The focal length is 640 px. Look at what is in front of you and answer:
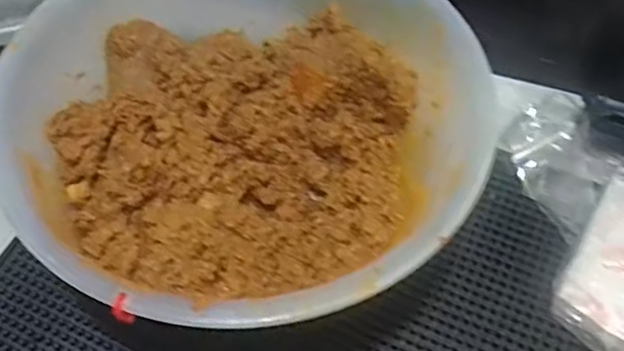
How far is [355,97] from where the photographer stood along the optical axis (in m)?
0.385

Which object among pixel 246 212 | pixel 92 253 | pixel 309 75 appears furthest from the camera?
pixel 309 75

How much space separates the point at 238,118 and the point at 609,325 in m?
0.235

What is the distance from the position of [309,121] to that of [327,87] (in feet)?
0.074

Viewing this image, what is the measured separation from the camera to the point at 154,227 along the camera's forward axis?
1.037 ft

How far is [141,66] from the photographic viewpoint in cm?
37.0

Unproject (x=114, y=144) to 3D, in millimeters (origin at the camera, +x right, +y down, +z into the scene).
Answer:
(-107, -16, 339)

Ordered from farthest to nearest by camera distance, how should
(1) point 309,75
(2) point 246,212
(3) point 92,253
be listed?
(1) point 309,75
(2) point 246,212
(3) point 92,253

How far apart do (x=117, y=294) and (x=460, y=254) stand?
0.218 m

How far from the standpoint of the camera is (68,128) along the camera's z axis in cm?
33.0

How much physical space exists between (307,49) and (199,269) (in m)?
0.153

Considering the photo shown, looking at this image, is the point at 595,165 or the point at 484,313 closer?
the point at 484,313

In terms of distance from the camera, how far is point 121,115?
0.348 meters

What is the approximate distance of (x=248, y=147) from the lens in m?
0.381

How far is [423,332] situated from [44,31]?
26.3cm

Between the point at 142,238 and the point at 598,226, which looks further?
the point at 598,226

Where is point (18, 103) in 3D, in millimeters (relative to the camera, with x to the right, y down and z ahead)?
(-153, -37, 326)

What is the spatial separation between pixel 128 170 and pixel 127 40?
0.266 ft

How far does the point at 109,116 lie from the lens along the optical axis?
341 millimetres

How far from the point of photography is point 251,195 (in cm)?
37.3

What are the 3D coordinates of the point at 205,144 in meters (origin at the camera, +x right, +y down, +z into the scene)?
(-0.062, -0.018, 0.368)

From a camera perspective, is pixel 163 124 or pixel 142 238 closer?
pixel 142 238

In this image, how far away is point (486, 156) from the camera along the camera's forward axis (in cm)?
29.1
